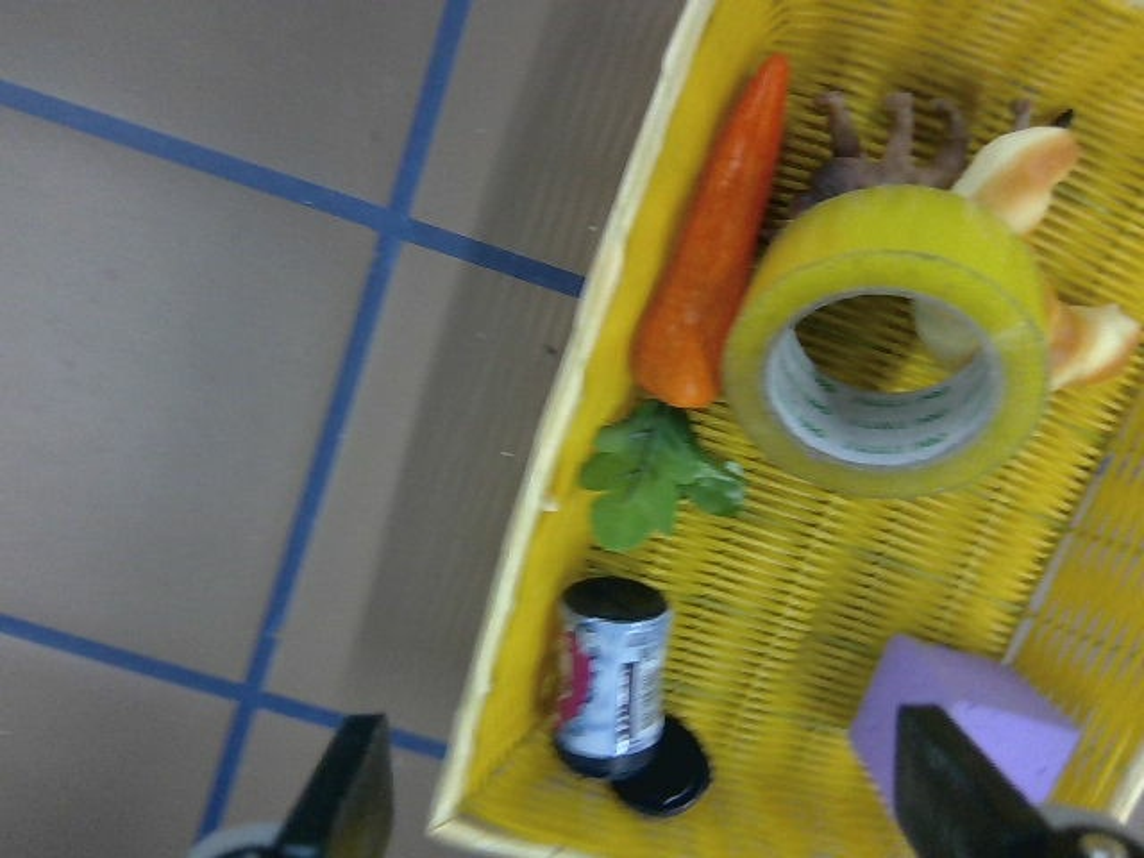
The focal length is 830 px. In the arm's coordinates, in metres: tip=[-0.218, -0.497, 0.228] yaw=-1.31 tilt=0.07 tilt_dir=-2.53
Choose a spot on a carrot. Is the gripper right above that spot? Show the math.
Carrot: at (685, 326)
Where the gripper would land: (596, 501)
Gap right in the image ≈ 0.038 m
Gap up in the image ≈ 0.068 m
Image right, in the arm's axes = (cos(yaw), sin(yaw)) = (cos(-1.31), sin(-1.31)) = (0.258, -0.966)
Image up, in the arm's axes = (-sin(yaw), cos(yaw)) = (0.966, 0.258)
Move = gap right × image right + gap up × image up = 0.038 × (0.258, -0.966) + 0.068 × (0.966, 0.258) = (0.075, -0.019) m
Goal = tip + move = (-0.218, -0.497) + (0.075, -0.019) = (-0.143, -0.516) m
Distance to move = √(0.075² + (-0.019)²) = 0.077 m
Lined up (within 0.02 m)? 0.077 ≥ 0.02, so no
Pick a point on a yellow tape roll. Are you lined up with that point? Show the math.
Yellow tape roll: at (916, 242)
Where the gripper would land: (596, 501)
Gap right in the image ≈ 0.105 m
Gap up in the image ≈ 0.096 m
Image right, in the arm's axes = (cos(yaw), sin(yaw)) = (cos(-1.31), sin(-1.31)) = (0.258, -0.966)
Image up, in the arm's axes = (-sin(yaw), cos(yaw)) = (0.966, 0.258)
Move = gap right × image right + gap up × image up = 0.105 × (0.258, -0.966) + 0.096 × (0.966, 0.258) = (0.120, -0.077) m
Goal = tip + move = (-0.218, -0.497) + (0.120, -0.077) = (-0.098, -0.574) m
Distance to move = √(0.120² + (-0.077)²) = 0.143 m
Lined up (within 0.02 m)? 0.143 ≥ 0.02, so no
